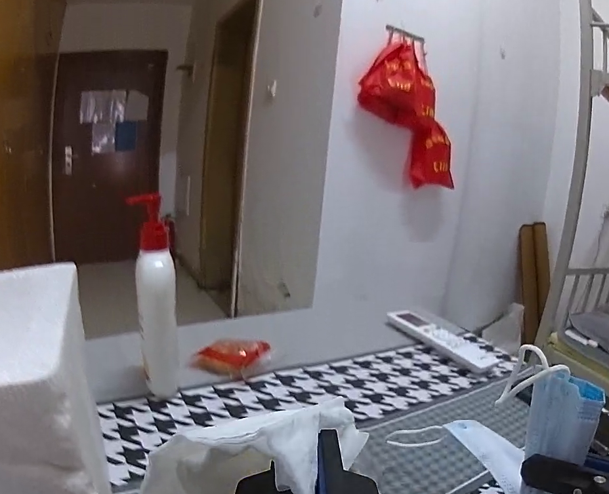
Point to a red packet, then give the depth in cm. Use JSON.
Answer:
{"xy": [235, 354], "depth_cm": 43.1}

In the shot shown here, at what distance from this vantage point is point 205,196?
109.84 inches

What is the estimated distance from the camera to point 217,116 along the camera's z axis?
8.789 feet

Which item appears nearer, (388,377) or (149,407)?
(149,407)

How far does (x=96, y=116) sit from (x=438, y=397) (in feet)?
12.216

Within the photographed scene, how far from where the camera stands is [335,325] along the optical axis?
587 millimetres

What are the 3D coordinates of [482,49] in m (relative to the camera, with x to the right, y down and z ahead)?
(0.841, -1.018, 1.685)

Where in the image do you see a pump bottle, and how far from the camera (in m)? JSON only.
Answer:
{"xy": [157, 314], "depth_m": 0.351}

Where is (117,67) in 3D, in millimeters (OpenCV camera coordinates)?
(-1666, -1745, 3198)

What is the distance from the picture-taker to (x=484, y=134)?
1.810m

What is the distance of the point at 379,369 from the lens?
0.468 meters

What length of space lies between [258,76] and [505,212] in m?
1.480

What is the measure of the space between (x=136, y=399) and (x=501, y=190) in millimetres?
2064

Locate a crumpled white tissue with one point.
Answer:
[235,444]

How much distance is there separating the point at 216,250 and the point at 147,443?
2650mm

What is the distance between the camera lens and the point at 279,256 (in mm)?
1799

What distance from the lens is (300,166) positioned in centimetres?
161.7

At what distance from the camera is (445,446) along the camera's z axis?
32.4 cm

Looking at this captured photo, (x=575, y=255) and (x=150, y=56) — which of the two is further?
(x=150, y=56)

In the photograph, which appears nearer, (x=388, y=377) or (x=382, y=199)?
(x=388, y=377)
